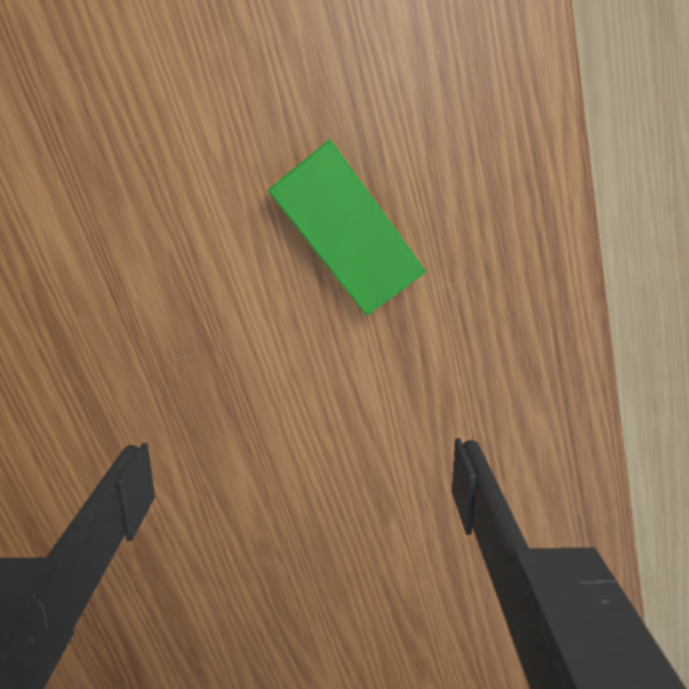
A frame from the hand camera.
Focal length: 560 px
Between pixel [438, 562] and the block at pixel [346, 228], the one closer to the camera is the block at pixel [346, 228].
Between pixel [235, 490] and pixel [117, 209], the one closer to the camera is pixel [117, 209].
Between pixel [23, 137] and pixel [461, 407], the one closer to the camera is pixel [23, 137].
Pixel [445, 448] and the block at pixel [346, 228] are 18 cm apart.
From where the picture was taken, pixel [445, 448] is about 40 cm away.
